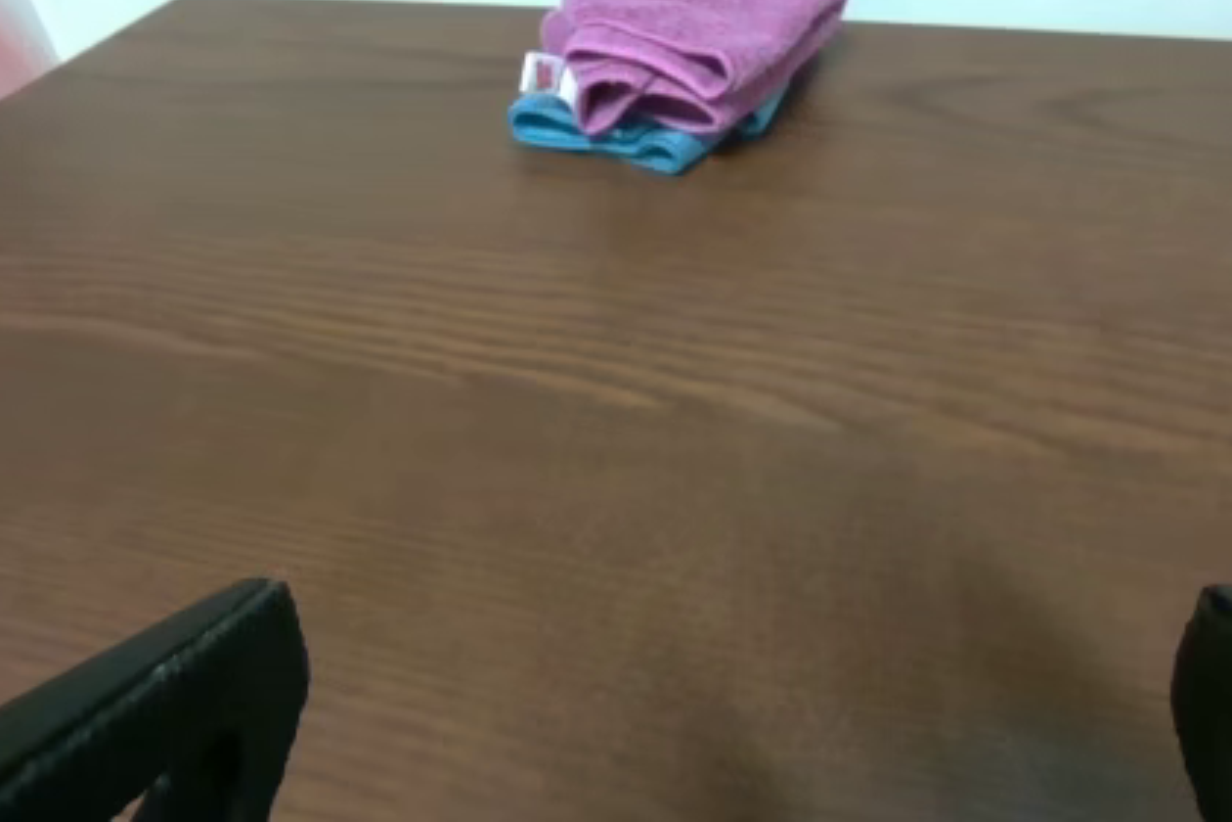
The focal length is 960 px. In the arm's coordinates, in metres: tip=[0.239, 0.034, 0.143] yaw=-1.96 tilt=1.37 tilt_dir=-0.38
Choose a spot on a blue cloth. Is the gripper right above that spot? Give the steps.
Blue cloth: at (661, 148)
Going straight down, the gripper lands: below the picture
Gap right in the picture ≈ -0.039 m
Gap up in the picture ≈ 0.354 m
Picture right, in the arm's axes = (cos(yaw), sin(yaw)) = (cos(-1.96), sin(-1.96)) = (-0.379, -0.925)
Picture up, in the arm's axes = (-sin(yaw), cos(yaw)) = (0.925, -0.379)
Move = gap right · picture right + gap up · picture up = -0.039 · (-0.379, -0.925) + 0.354 · (0.925, -0.379) = (0.342, -0.098) m
New position = tip + move = (0.239, 0.034) + (0.342, -0.098) = (0.581, -0.064) m
Length of the move = √(0.342² + (-0.098)²) = 0.356 m
Lined up (within 0.02 m)? 0.356 ≥ 0.02, so no
